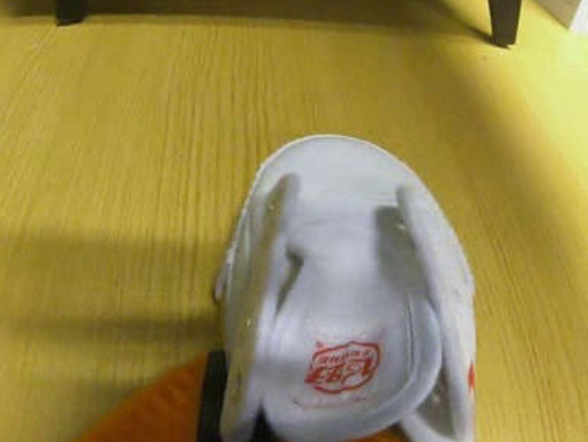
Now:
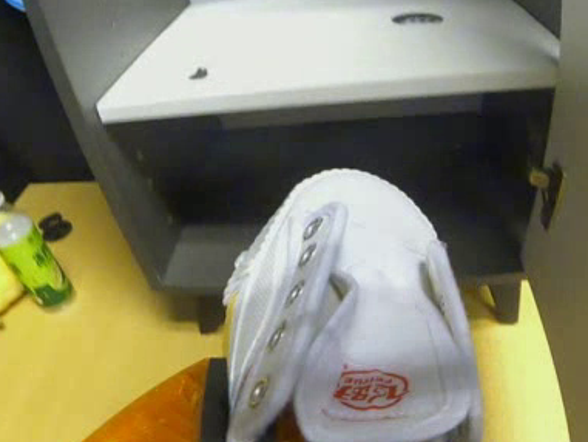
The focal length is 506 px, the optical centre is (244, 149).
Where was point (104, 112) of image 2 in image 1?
out of view
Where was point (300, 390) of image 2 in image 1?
on the gripper
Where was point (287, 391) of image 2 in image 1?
on the gripper
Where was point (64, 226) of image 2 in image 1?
out of view
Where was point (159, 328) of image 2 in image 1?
out of view
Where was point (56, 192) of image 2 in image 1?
out of view
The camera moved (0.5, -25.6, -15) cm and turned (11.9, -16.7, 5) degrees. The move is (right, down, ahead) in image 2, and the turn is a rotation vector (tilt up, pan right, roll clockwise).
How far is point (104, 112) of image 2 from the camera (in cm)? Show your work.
In image 1: out of view, so can't triangulate
Depth ≈ 37.3 cm
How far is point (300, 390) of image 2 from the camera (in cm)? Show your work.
In image 1: it moves with the camera, so can't triangulate
Depth ≈ 10.1 cm
